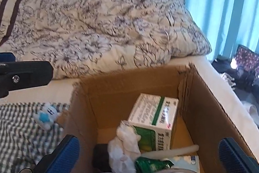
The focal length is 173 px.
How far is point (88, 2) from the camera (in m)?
0.71
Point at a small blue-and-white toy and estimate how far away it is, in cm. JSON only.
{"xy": [46, 116], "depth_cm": 36.2}
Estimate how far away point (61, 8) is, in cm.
71.9
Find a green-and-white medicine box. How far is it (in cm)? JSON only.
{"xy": [153, 116], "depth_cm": 29.8}
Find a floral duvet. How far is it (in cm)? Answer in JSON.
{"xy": [94, 25], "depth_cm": 65.5}
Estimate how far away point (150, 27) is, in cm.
59.0
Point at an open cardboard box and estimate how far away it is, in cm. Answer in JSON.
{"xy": [208, 96], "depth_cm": 27.3}
